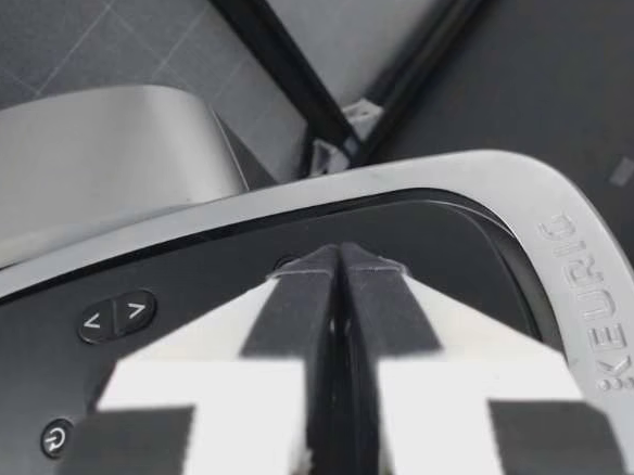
viewer distance to the spot at (178, 93) - 23.7 cm
the closed dark lid seen at (197, 295) depth value - 17.4 cm
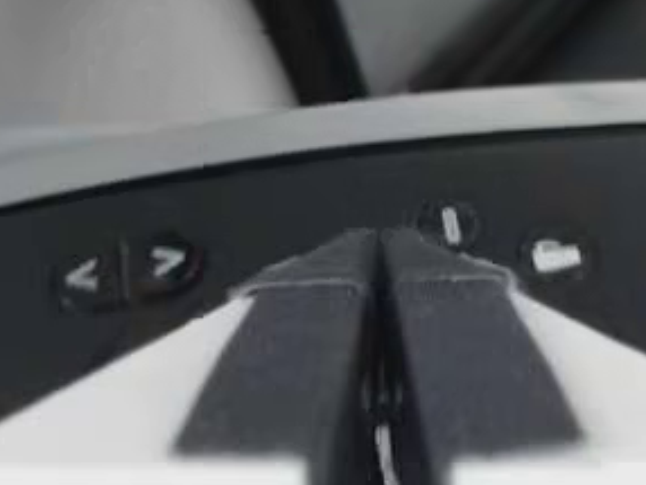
viewer distance to the buttons seen at (125, 274) - 20.5 cm
the spot at (16, 278) depth value - 20.9 cm
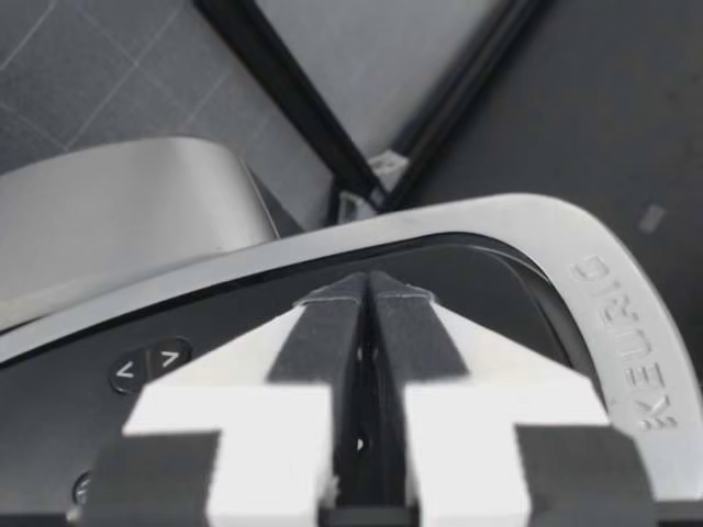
viewer distance to the spot at (367, 21) - 41.4 cm
the spot at (300, 110) depth value - 40.5 cm
